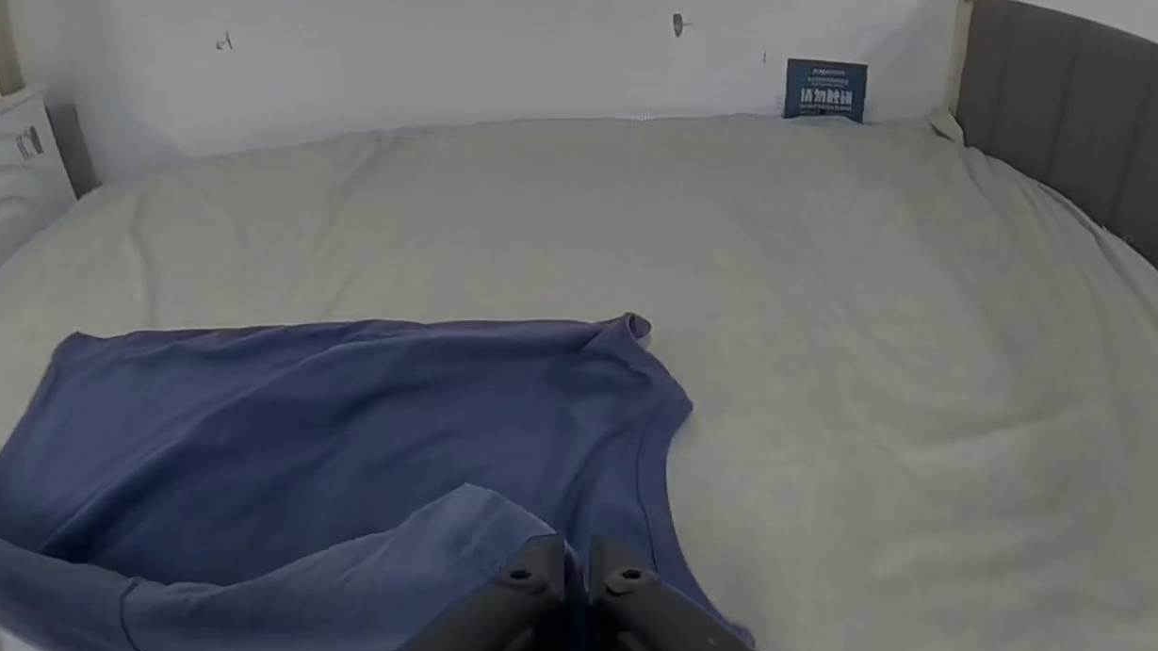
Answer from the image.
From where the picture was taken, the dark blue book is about 95.9 centimeters away.
